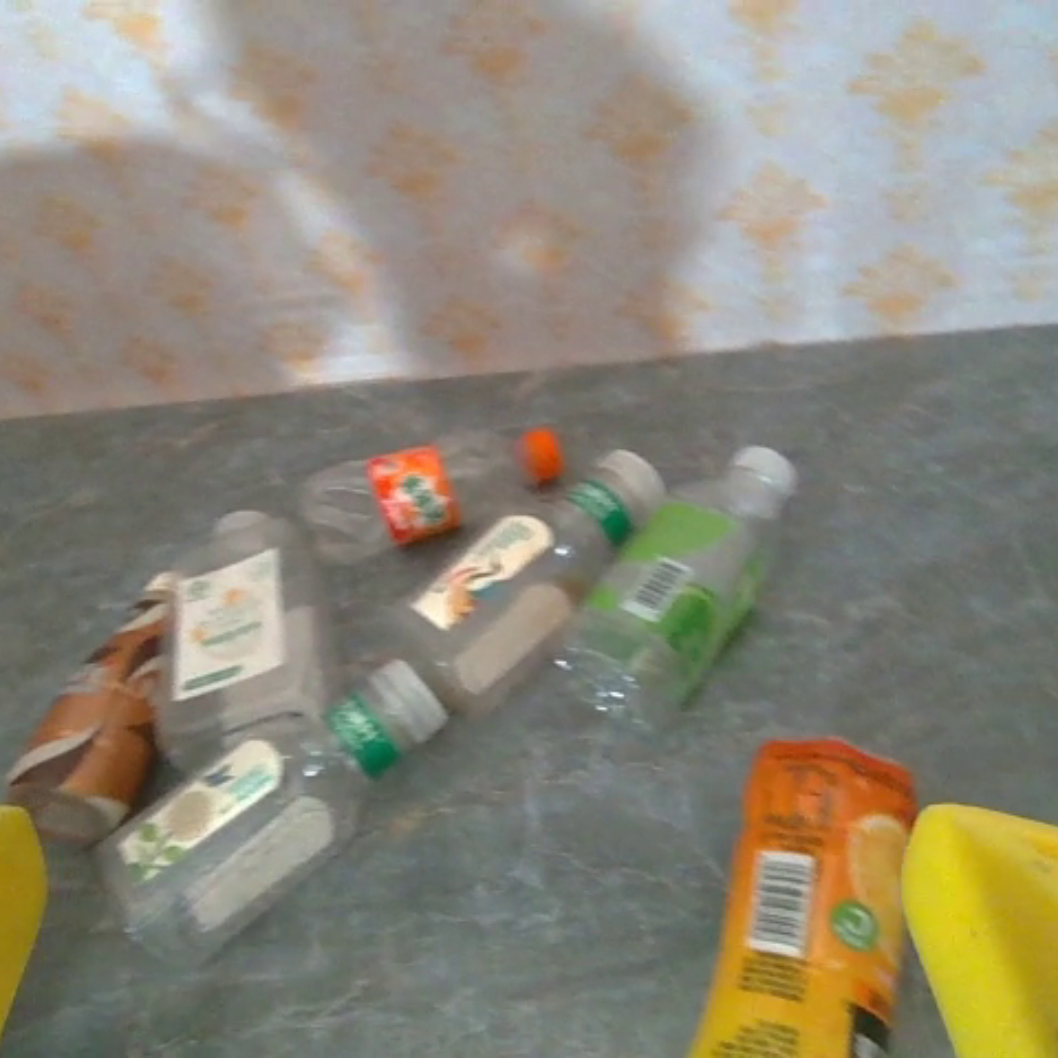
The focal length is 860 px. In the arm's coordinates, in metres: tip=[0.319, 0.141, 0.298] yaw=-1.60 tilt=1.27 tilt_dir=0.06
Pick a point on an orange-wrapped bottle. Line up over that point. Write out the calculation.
Orange-wrapped bottle: pixel (803, 882)
Spot straight below the gripper: below the picture
Offset right in the picture: about 0.051 m
Offset up in the picture: about 0.079 m
Picture right, in the arm's axes = (cos(yaw), sin(yaw)) = (cos(-1.60), sin(-1.60)) = (-0.029, -1.000)
Picture up, in the arm's axes = (-sin(yaw), cos(yaw)) = (1.000, -0.029)
Move = offset right * picture right + offset up * picture up = 0.051 * (-0.029, -1.000) + 0.079 * (1.000, -0.029) = (0.078, -0.053) m
Target = tip + move = (0.319, 0.141) + (0.078, -0.053) = (0.397, 0.088) m
Distance to move = sqrt(0.078^2 + (-0.053)^2) = 0.094 m
Lined up to begin with (within 0.02 m)? 0.094 >= 0.02, so no
